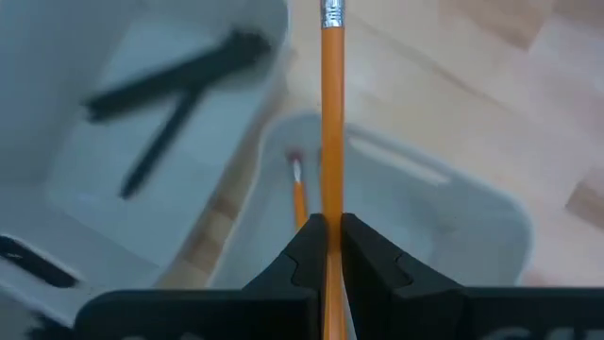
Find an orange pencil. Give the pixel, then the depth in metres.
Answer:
[331, 104], 0.100 metres

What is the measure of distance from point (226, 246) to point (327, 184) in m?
0.153

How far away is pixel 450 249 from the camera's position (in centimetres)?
22.4

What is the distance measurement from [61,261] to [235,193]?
4.58 inches

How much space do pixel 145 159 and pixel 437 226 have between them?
22.5 cm

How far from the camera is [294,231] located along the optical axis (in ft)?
0.748

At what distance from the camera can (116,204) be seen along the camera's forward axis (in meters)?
0.233

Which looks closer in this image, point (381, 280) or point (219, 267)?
point (381, 280)

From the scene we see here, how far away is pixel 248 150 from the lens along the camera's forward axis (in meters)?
0.234

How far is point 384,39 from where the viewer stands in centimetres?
23.4

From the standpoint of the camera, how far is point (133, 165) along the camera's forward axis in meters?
0.234

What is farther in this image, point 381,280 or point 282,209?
point 282,209

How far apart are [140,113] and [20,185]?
0.307 ft

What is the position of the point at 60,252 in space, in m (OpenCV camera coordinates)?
(-0.158, 0.052, 0.197)

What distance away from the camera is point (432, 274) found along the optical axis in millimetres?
64

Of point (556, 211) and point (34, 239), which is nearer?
point (34, 239)

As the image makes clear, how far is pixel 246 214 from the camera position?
0.231 meters

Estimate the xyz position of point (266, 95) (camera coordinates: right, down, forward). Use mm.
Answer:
(-28, -58, 236)
